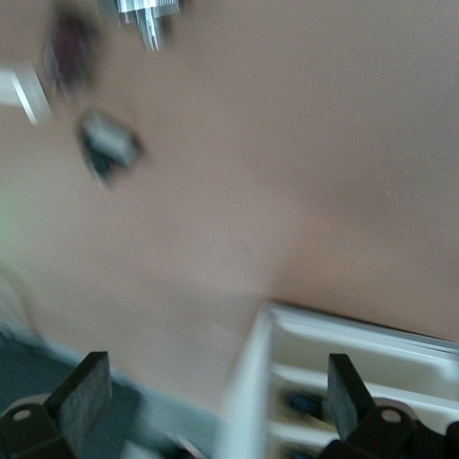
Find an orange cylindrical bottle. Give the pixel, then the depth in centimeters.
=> not in view
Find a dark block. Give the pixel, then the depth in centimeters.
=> (71, 44), 28.0cm
